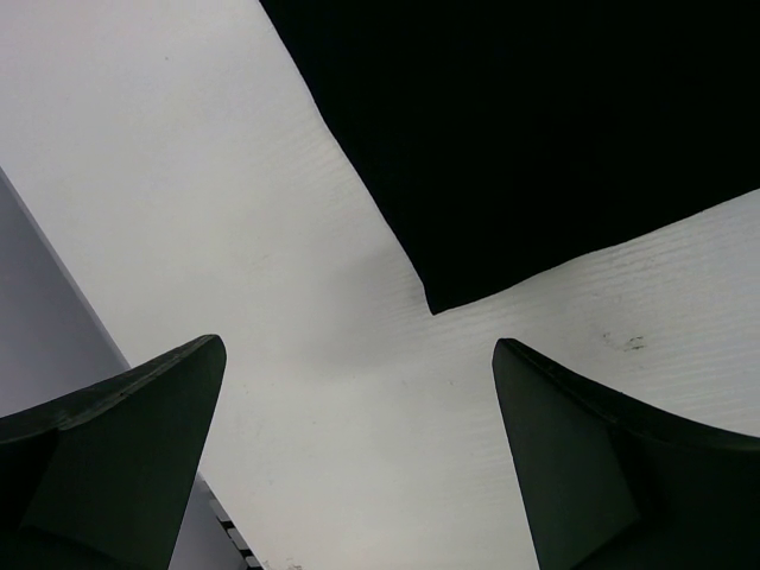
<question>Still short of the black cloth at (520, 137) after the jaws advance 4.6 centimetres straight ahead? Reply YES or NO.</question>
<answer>YES</answer>
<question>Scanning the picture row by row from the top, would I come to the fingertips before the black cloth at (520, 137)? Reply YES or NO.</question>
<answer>NO</answer>
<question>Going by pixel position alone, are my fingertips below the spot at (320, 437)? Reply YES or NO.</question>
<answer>NO</answer>
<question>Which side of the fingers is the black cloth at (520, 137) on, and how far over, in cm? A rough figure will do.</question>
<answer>right 6</answer>
